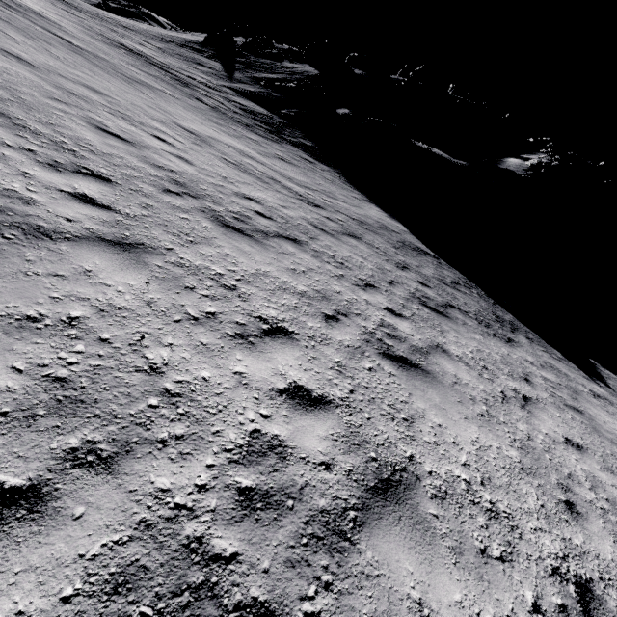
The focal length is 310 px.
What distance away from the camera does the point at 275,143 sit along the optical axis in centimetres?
1841

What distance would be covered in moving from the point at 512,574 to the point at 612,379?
1369cm

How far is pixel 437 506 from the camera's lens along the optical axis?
3.00 m

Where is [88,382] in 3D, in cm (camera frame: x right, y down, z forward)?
(-164, 55, 230)

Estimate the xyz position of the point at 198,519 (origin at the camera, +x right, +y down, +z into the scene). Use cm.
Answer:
(-70, 133, 195)

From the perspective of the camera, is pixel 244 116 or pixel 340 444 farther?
pixel 244 116

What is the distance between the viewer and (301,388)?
3.42m

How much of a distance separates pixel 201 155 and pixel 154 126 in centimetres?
170

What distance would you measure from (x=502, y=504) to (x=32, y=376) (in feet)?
15.4

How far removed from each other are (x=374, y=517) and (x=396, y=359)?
286cm

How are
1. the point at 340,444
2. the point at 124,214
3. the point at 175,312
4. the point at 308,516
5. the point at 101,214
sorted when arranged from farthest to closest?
the point at 124,214
the point at 101,214
the point at 175,312
the point at 340,444
the point at 308,516

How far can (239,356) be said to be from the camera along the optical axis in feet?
11.0

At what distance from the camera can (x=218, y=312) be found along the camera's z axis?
378 cm

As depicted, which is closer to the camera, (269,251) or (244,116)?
(269,251)

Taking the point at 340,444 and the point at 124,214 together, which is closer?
the point at 340,444

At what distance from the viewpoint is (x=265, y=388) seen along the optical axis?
10.3 feet

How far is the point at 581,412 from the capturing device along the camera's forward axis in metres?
7.75

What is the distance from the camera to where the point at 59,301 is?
276cm

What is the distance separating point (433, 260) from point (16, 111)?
14.0m

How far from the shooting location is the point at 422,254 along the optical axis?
14.1 metres

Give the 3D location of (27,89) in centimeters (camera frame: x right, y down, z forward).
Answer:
(-621, -484, 681)

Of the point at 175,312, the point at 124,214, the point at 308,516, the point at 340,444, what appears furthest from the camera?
the point at 124,214

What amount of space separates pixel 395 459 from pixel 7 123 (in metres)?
7.66
